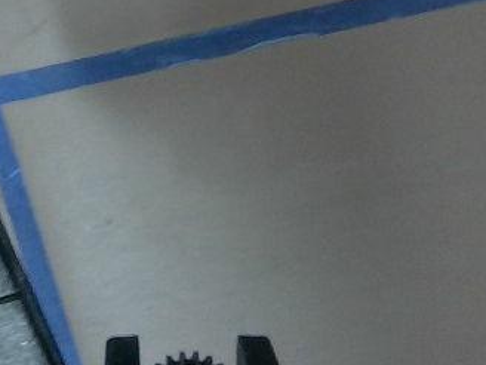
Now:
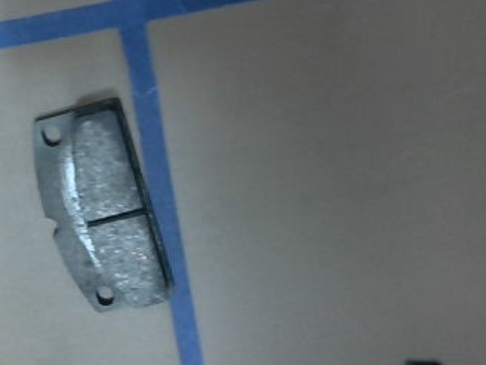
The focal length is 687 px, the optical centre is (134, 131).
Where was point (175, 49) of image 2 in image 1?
[34, 131]
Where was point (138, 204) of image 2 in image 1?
[11, 289]
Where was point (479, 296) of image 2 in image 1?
out of view
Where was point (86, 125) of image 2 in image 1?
out of view
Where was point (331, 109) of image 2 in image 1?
[205, 184]
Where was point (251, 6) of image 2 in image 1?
[107, 84]
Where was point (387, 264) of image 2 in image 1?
[285, 340]
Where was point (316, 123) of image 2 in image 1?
[191, 200]
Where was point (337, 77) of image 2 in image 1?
[207, 153]
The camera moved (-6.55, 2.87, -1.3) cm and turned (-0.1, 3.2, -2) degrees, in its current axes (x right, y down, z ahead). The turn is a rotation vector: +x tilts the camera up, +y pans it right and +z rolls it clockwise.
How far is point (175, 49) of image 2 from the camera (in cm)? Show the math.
In image 1: (34, 131)
Lens distortion: small
Without the rotation = (34, 131) rotated by (0.1, -3.2, 2) degrees = (-5, 126)
Disparity in x = -5 - 175 = -180 px
Pixels from centre = -5 - 134 = -139 px
Depth = (focal length * move right - pixels from centre * move ahead) / disparity = (687 * (-6.55) - (-139) * (-1.3)) / (-180) = (-4499.85 - 180.7) / (-180) = -4680.55 / (-180) = 26.0 cm
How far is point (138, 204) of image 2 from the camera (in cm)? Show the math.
In image 1: (11, 289)
Lens distortion: small
Without the rotation = (11, 289) rotated by (0.1, -3.2, 2) degrees = (-34, 284)
Disparity in x = -34 - 138 = -172 px
Pixels from centre = -34 - 134 = -168 px
Depth = (focal length * move right - pixels from centre * move ahead) / disparity = (687 * (-6.55) - (-168) * (-1.3)) / (-172) = (-4499.85 - 218.4) / (-172) = -4718.25 / (-172) = 27.4 cm
